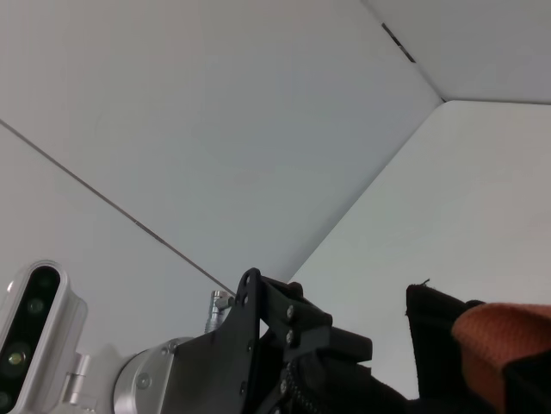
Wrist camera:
[INFO] the point at (242,41) camera depth: 640 mm
[INFO] the point at (345,222) distance from viewpoint: 714 mm
[INFO] the point at (484,260) depth estimate: 481 mm
[INFO] the point at (340,320) to the point at (345,222) dist: 168 mm
[INFO] nearer item, the point at (38,138) vs the point at (358,158): the point at (38,138)
[INFO] the point at (340,320) depth: 586 mm
[INFO] sensor-to-point at (195,128) distance: 644 mm
